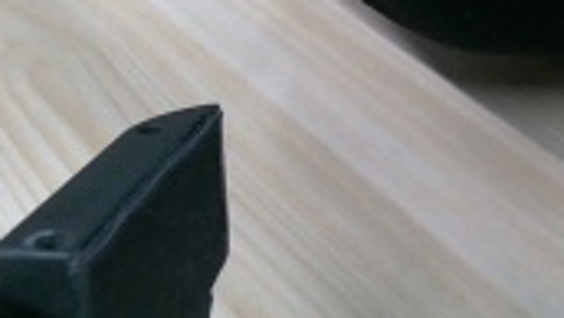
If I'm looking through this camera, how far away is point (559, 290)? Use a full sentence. Point (559, 290) lies at roughly 13.9 centimetres from the camera.
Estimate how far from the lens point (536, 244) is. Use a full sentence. Point (536, 244) is at a depth of 14.5 centimetres.
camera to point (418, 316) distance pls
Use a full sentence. The depth at point (418, 316) is 14.5 centimetres.
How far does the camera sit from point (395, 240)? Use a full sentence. Along the camera's viewing axis, point (395, 240) is 15.6 centimetres out.
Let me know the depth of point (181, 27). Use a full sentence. Point (181, 27) is at a depth of 21.2 centimetres.
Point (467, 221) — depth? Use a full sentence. Looking through the camera, point (467, 221) is about 15.3 centimetres away.
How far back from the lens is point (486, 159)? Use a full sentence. Point (486, 159) sits 15.9 centimetres from the camera.
